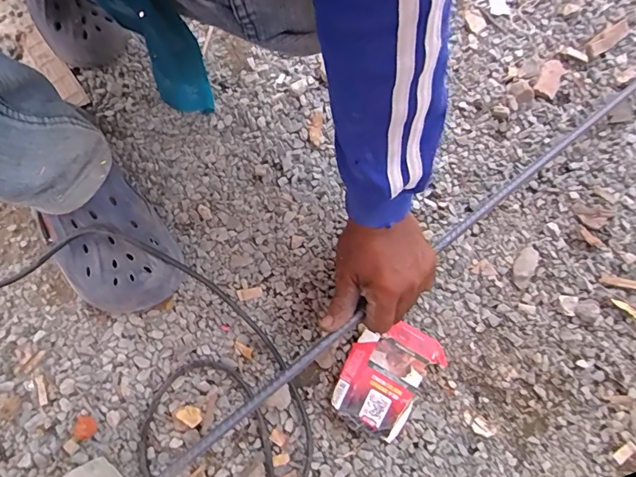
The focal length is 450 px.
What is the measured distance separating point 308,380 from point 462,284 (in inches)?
7.61

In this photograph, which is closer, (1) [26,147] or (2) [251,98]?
(1) [26,147]

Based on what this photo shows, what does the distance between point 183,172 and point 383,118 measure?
279mm

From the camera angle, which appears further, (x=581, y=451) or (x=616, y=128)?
(x=616, y=128)

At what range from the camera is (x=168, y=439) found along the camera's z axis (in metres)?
0.434

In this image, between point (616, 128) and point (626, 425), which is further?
point (616, 128)

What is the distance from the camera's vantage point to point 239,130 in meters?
0.521

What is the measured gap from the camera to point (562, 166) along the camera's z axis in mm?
535

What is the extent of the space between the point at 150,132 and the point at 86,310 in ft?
0.696

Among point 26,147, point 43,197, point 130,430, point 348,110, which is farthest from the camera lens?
point 130,430

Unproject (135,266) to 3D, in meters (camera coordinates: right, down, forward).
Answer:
(-0.176, 0.027, 0.425)

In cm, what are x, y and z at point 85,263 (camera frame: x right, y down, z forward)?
(-23.0, 2.5, 43.4)

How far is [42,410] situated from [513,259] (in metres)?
0.512

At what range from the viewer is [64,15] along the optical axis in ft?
1.584

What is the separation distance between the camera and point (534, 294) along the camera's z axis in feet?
1.628

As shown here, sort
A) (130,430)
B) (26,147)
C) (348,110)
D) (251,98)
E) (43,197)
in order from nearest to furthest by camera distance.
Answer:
(348,110) < (26,147) < (43,197) < (130,430) < (251,98)

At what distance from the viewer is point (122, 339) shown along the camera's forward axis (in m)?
0.459

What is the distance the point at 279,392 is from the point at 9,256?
32.6 cm

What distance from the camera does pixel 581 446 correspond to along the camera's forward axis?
461mm

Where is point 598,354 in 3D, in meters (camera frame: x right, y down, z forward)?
(0.289, 0.119, 0.482)

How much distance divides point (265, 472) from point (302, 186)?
0.295 m

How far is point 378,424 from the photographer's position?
444mm

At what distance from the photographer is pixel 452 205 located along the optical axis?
1.696 feet
